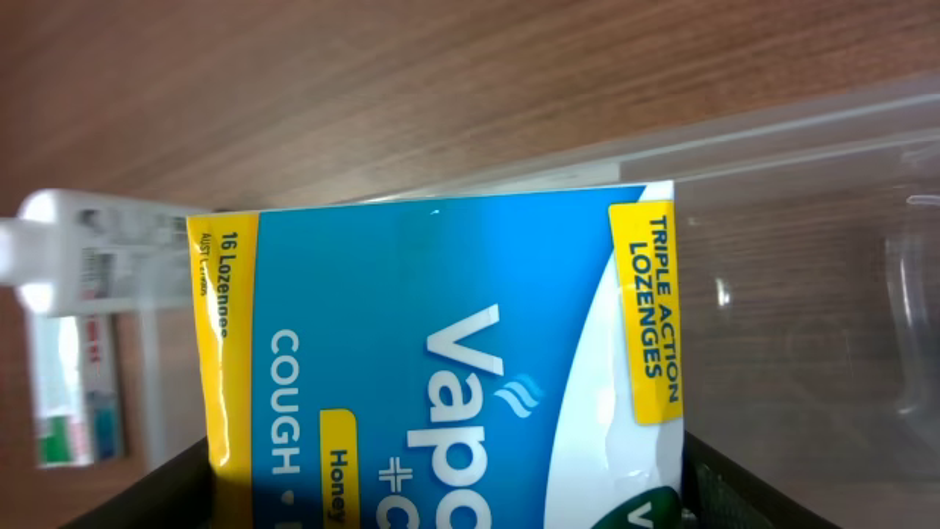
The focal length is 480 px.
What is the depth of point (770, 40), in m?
0.192
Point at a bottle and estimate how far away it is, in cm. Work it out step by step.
Location: (82, 237)
Edge pixels: (102, 196), (102, 313)
Span in the image = 313 - 196 = 117 px
Real span ≈ 6.0 cm
Depth = focal length * real span / span in the image = 480 * 6.0 / 117 = 24.6 cm
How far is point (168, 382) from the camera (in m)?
0.325
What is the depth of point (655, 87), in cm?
20.8
